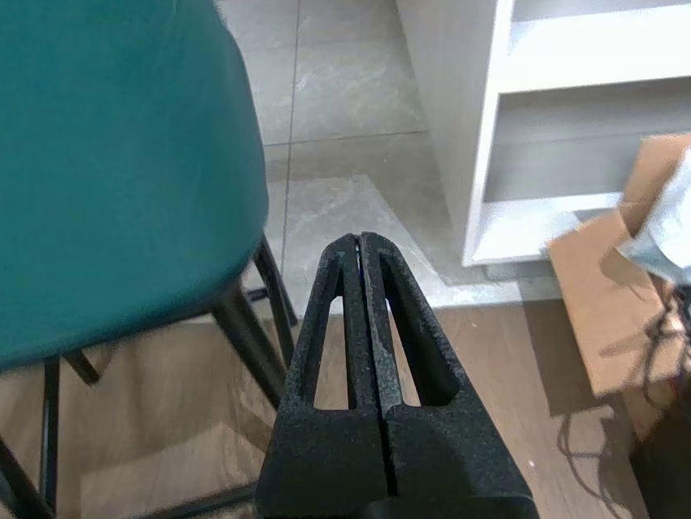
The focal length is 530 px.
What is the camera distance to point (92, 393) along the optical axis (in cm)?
94.3

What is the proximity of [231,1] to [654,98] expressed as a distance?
167.0 cm

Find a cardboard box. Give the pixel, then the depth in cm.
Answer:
(601, 310), 77.5 cm

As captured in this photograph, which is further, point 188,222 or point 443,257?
point 443,257

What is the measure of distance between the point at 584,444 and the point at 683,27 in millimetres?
627

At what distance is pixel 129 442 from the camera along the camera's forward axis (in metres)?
0.871

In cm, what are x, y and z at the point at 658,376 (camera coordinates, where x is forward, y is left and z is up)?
(67.3, -39.6, -14.9)

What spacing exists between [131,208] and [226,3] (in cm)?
208.8

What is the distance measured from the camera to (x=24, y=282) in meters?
0.292

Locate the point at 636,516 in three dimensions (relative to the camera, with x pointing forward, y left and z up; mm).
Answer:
(754, -417, -368)

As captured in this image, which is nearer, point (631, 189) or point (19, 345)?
point (19, 345)

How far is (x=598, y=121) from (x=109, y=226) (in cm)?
110.7

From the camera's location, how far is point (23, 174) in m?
0.236

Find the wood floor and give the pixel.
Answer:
[178,455]

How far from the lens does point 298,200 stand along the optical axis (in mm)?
1263

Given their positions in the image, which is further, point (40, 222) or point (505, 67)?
point (505, 67)

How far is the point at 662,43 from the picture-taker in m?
0.731

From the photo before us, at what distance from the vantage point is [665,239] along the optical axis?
0.700 m

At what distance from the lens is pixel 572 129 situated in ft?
3.735
